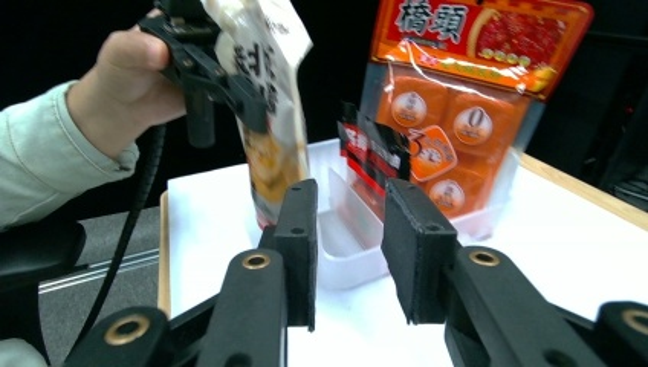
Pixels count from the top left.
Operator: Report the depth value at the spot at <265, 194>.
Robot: 21.7 centimetres
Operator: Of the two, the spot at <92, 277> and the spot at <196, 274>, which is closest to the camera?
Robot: the spot at <196, 274>
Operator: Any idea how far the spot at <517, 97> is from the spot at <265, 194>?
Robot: 27.3 centimetres
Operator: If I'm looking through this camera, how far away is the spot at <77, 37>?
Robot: 86.0 centimetres
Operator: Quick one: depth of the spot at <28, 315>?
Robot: 38.8 centimetres
